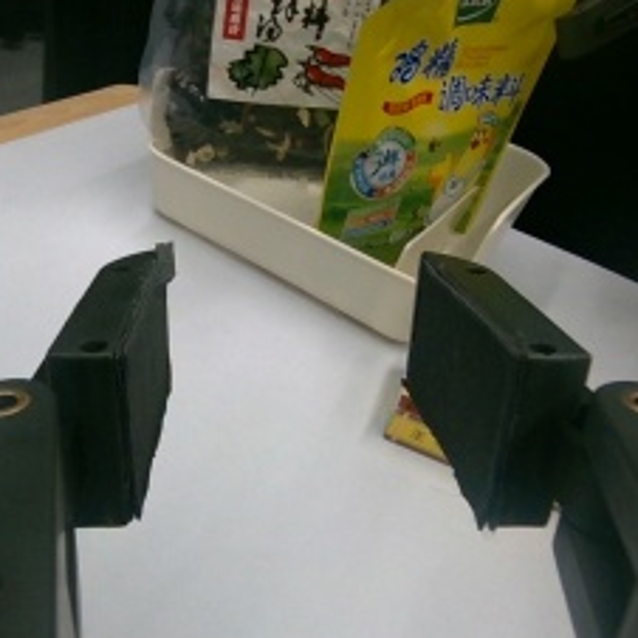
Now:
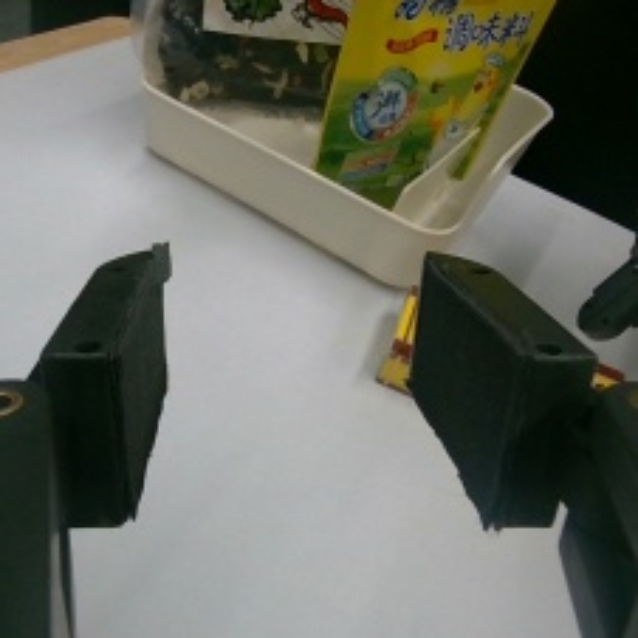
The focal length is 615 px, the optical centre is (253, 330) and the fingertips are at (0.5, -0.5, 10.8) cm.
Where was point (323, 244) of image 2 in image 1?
[328, 300]
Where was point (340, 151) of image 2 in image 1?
[342, 208]
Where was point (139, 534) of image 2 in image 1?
[155, 565]
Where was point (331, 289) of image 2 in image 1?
[338, 345]
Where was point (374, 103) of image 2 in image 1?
[373, 161]
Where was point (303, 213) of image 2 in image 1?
[307, 269]
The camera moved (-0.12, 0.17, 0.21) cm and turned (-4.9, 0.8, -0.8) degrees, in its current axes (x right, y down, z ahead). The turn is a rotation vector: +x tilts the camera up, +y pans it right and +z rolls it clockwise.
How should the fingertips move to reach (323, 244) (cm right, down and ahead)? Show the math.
In image 1: (328, 300)
Lens distortion: small
Corrected for the turn = (328, 300) rotated by (4.9, -0.8, 0.8) degrees = (321, 248)
Disparity in y = 248 - 244 = 4 px, too small to triangulate
Depth by eye ≈ 37.0 cm
Right of the camera = (x - centre x) × depth / focal length = (323 - 253) × 37.0 / 615 = 4.2 cm
Down from the camera = (y - centre y) × depth / focal length = (244 - 330) × 37.0 / 615 = -5.2 cm
Offset = (right, down, depth) - fingertips = (4.2, -5.2, 37.0) - (0.5, -0.5, 10.8) = (3.7, -4.7, 26.2) cm
Between the fingers? no
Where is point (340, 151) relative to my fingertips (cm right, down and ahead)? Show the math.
In image 1: (342, 208)
Lens distortion: small
Corrected for the turn = (342, 208) rotated by (4.9, -0.8, 0.8) degrees = (337, 154)
Disparity in x = 337 - 340 = -3 px, too small to triangulate
Depth by eye ≈ 34.2 cm
Right of the camera = (x - centre x) × depth / focal length = (340 - 253) × 34.2 / 615 = 4.8 cm
Down from the camera = (y - centre y) × depth / focal length = (151 - 330) × 34.2 / 615 = -10.0 cm
Offset = (right, down, depth) - fingertips = (4.8, -10.0, 34.2) - (0.5, -0.5, 10.8) = (4.3, -9.5, 23.4) cm
Between the fingers? no
